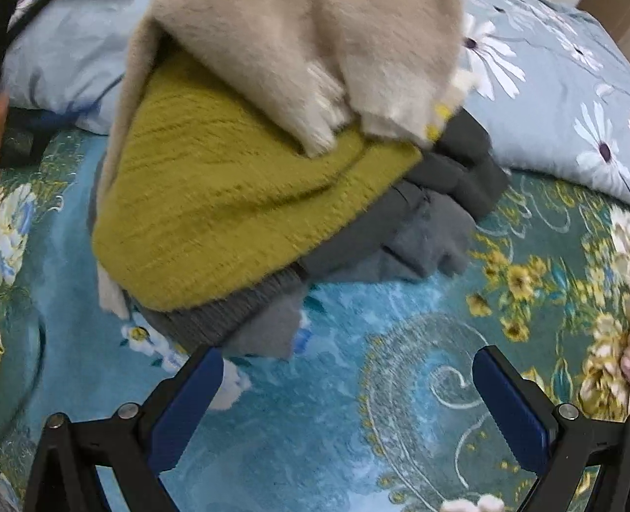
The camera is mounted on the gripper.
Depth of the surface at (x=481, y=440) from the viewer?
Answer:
Around 242 millimetres
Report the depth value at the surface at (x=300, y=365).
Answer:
Around 277 millimetres
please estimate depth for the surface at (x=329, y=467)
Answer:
Around 249 millimetres
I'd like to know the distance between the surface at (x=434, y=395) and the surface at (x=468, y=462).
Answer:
Around 97 millimetres
